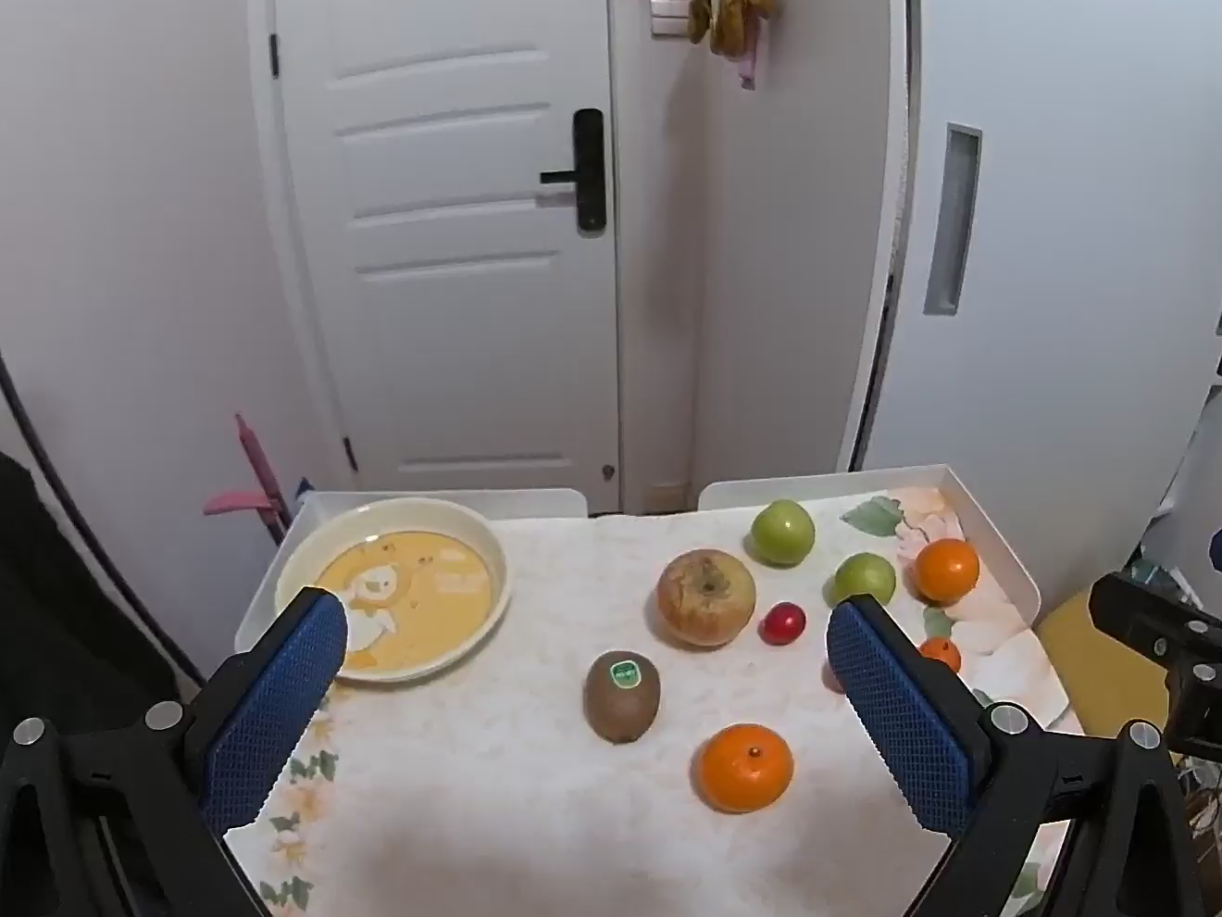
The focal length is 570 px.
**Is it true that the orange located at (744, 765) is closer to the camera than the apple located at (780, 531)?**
yes

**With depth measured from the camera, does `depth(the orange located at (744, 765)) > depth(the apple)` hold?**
no

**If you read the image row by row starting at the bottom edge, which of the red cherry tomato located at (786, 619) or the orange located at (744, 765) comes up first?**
the orange

